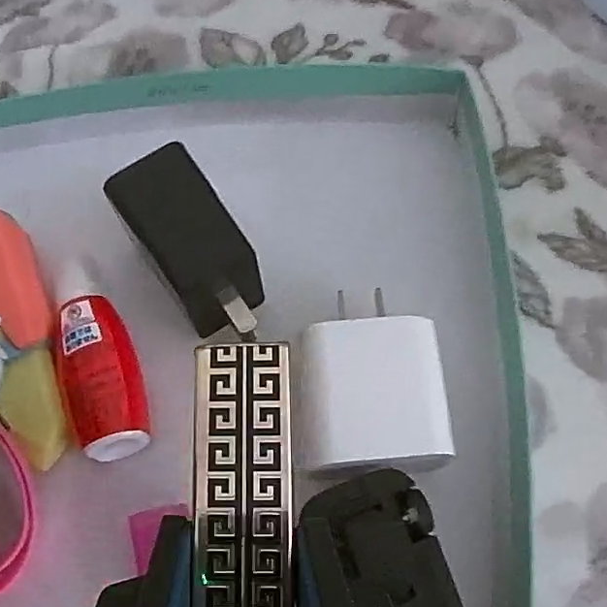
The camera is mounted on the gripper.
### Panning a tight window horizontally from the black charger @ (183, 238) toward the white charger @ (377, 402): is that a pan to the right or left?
Right

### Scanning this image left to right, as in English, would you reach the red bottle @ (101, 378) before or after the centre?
Before

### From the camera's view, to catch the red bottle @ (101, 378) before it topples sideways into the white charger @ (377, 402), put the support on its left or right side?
Right

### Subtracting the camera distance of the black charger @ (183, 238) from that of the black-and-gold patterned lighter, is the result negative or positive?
Negative

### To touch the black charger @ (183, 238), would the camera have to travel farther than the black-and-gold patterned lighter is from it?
Yes

